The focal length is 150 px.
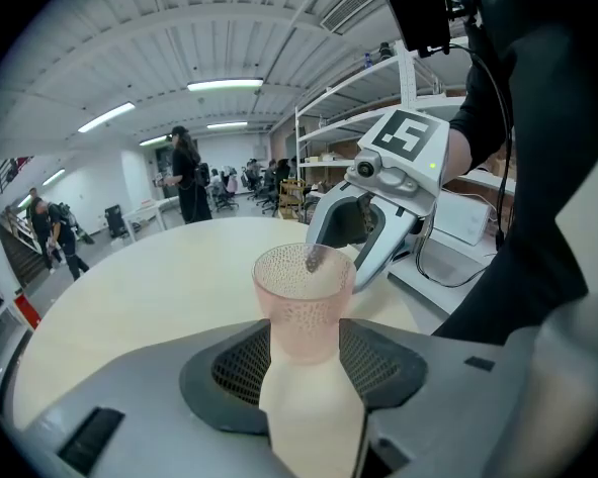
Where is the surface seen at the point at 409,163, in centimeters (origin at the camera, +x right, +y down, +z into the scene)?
(9.1, -6.4, 10.3)

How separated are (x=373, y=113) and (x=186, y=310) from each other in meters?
1.624

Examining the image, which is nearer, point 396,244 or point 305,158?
point 396,244

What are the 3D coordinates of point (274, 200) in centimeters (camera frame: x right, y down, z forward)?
(-54.6, -86.6, 335.8)

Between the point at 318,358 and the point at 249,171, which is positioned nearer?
the point at 318,358

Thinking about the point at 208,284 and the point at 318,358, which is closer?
the point at 318,358

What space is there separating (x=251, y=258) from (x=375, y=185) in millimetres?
319

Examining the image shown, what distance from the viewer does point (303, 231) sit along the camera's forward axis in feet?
1.622

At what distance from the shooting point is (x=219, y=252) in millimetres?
404

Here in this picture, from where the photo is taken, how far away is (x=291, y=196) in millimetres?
2829

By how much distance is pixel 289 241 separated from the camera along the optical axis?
440 millimetres

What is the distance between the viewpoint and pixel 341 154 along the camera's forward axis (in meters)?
2.364

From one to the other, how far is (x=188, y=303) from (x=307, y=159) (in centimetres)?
261.8

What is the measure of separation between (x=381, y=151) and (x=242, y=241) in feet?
1.421

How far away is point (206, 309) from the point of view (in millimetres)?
223

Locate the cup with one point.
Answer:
(304, 301)

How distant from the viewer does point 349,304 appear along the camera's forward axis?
0.223 m

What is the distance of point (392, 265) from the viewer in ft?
4.079
